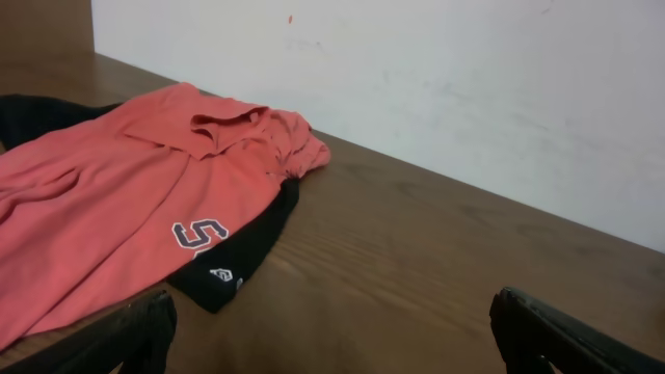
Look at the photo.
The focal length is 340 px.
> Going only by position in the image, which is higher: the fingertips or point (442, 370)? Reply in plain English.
In the image, the fingertips appear higher than point (442, 370).
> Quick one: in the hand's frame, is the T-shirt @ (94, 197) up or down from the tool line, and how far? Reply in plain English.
In the gripper frame, the vertical correction needed to align with the T-shirt @ (94, 197) is 6.1 centimeters down.
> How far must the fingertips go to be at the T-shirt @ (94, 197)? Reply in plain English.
Estimated at 28.0 centimeters.
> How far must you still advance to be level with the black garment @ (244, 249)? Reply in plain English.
19.1 centimeters forward.
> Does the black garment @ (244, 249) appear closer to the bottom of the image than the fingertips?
No.
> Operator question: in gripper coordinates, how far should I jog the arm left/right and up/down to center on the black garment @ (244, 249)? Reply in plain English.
Move 8.6 centimeters to the left and 12.2 centimeters down.
